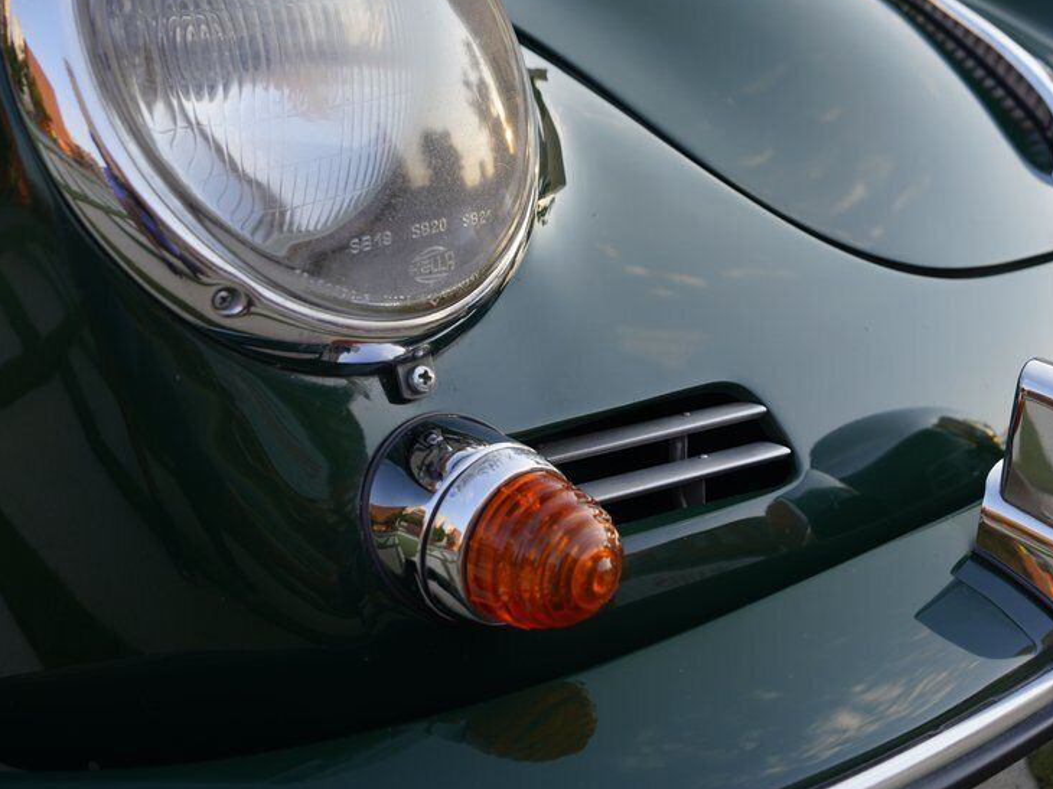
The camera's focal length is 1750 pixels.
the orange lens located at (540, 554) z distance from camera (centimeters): 69.8
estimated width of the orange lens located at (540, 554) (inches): 2.5
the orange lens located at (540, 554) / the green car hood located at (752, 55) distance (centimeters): 42.6
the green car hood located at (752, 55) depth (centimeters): 104.4
